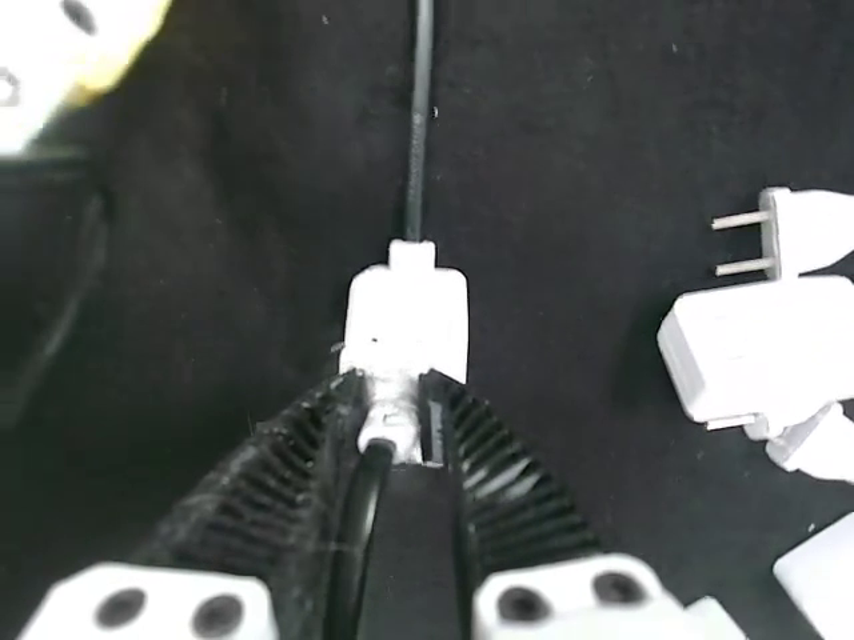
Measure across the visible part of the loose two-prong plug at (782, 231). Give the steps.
Real size: about 2.1 cm
Endpoints: (782, 188), (782, 279)
Apparent size = 279 - 188 = 91 px
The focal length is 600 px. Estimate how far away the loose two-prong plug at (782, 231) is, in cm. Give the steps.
Depth = focal length * real size / apparent size = 600 * 2.1 / 91 = 13.8 cm
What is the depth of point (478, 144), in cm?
13.8
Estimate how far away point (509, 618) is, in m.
0.071
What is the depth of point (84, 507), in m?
0.173
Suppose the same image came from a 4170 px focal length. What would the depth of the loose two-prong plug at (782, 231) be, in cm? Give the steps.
Depth = focal length * real size / apparent size = 4170 * 2.1 / 91 = 96.2 cm
